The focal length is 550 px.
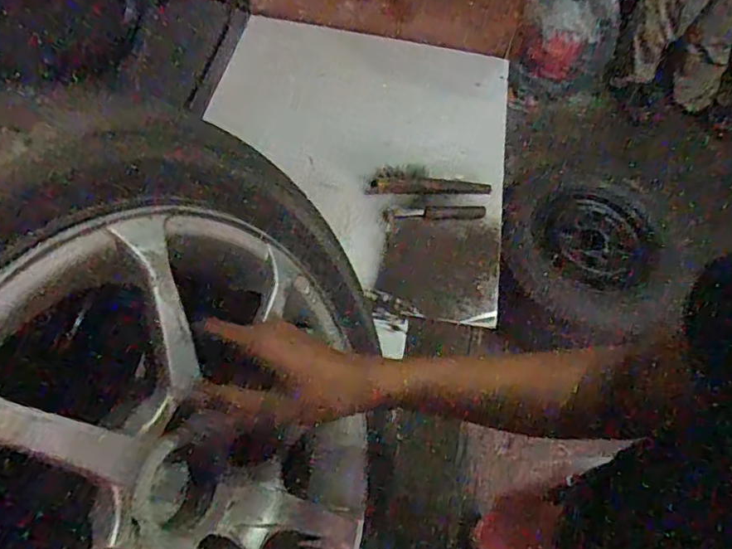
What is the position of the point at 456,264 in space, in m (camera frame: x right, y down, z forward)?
(0.149, -0.017, 0.878)

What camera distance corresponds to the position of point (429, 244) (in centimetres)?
88.5

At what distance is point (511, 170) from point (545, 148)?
0.183ft

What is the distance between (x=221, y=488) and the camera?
451 mm

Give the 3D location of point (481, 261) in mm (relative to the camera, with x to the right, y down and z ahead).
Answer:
(189, -21, 878)

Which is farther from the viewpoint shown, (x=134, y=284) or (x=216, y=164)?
(x=216, y=164)

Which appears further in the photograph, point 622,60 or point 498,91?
point 498,91

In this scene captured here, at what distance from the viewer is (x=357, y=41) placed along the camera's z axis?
1.050 m

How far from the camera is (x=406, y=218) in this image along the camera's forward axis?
89.5cm

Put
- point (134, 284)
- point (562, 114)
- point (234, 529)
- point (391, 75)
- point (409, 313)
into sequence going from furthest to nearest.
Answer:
point (391, 75) > point (409, 313) > point (562, 114) > point (234, 529) > point (134, 284)

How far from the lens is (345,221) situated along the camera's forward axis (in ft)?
2.924

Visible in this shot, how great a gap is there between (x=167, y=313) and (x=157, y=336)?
16mm

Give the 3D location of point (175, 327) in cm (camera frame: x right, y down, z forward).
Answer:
(-12.9, 3.6, 39.0)

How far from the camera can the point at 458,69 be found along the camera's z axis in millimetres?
1044

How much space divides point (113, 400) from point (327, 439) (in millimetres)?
183

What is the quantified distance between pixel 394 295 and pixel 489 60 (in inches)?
20.27

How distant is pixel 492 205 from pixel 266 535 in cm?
63.0

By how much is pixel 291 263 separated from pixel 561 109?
32.7cm

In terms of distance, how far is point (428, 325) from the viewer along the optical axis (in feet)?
2.711

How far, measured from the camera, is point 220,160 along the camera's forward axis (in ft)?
1.473

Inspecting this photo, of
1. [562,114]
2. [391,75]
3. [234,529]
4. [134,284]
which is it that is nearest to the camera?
[134,284]

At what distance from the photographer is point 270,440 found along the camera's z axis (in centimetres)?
47.4

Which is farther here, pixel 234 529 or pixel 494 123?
pixel 494 123
